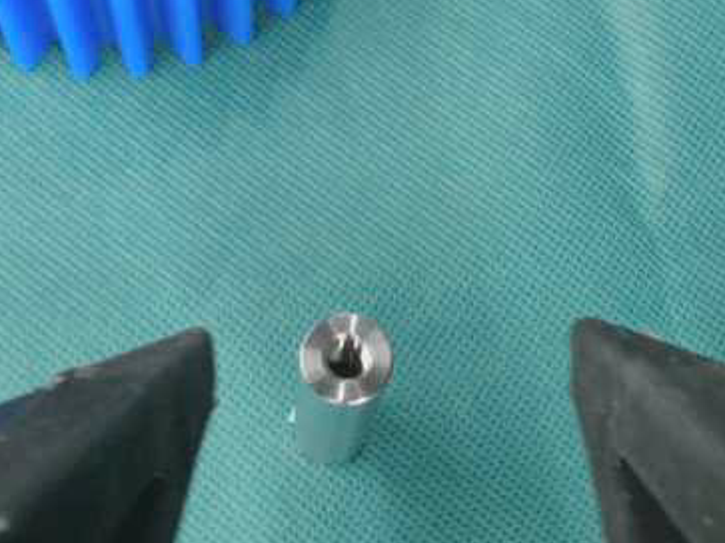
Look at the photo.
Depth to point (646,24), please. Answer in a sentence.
The camera sees point (646,24) at a depth of 9.0 inches.
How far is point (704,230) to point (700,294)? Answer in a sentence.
As the crow flies, point (704,230) to point (700,294) is 0.4 inches.
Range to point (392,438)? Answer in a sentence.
From where the picture was taken, point (392,438) is about 7.9 inches away.
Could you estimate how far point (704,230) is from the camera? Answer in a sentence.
Point (704,230) sits 8.5 inches from the camera.
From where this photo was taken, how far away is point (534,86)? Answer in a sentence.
Seen from the camera, point (534,86) lies at a depth of 8.8 inches.
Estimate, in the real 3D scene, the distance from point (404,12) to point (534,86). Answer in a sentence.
Going straight from point (404,12) to point (534,86) covers 1.0 inches.
